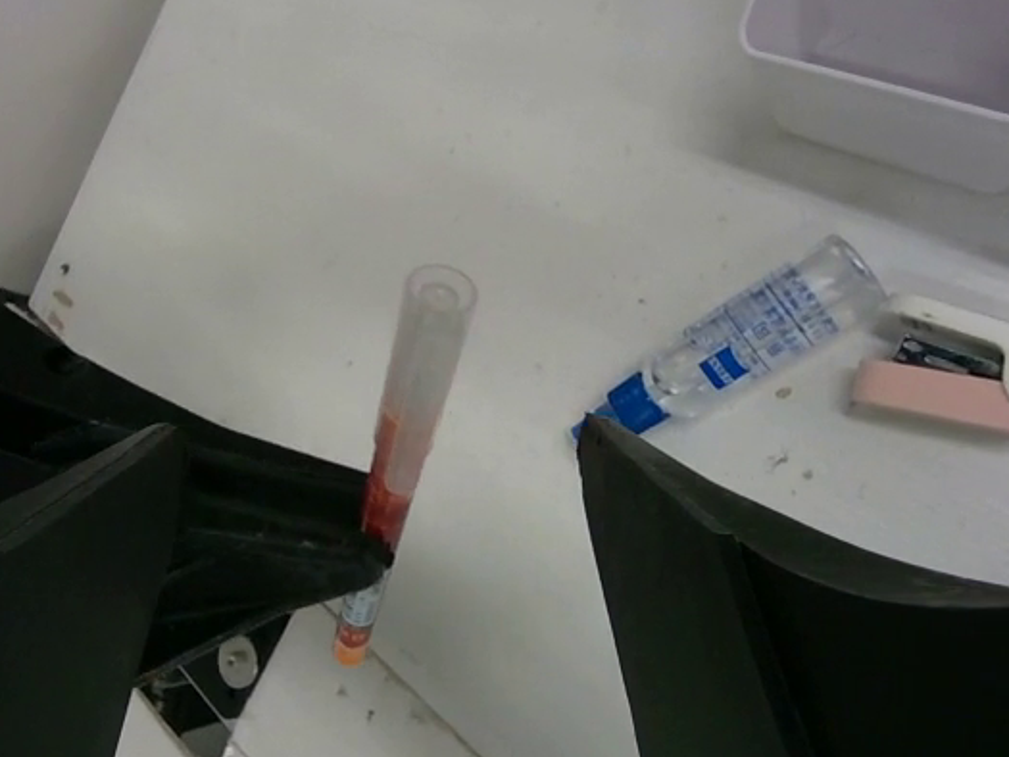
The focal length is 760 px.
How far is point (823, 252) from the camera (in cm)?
27.5
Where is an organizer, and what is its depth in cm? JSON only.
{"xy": [879, 27], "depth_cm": 29.0}
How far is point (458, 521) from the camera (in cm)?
36.9
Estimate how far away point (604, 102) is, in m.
0.365
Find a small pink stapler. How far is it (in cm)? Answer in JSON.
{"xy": [952, 373], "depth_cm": 25.1}
